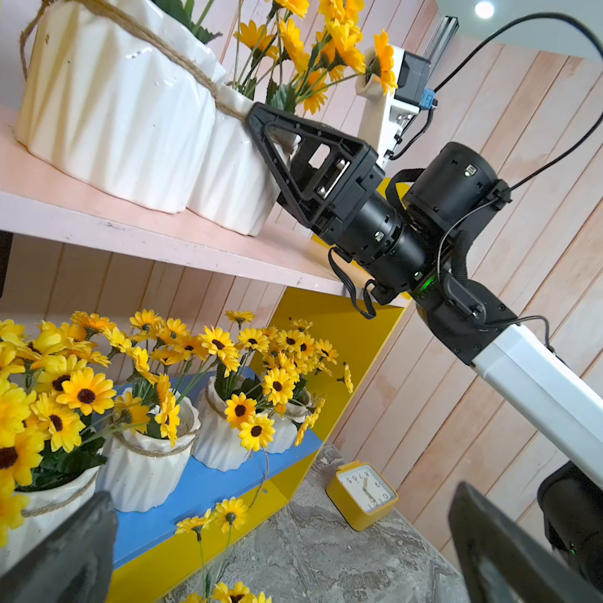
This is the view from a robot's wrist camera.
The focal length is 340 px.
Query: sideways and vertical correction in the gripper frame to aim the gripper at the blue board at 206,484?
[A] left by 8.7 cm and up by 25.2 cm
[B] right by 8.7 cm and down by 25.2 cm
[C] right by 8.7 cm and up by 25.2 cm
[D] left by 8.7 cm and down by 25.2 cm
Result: D
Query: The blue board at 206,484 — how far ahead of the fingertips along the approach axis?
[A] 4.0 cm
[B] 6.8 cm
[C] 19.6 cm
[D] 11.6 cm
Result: C
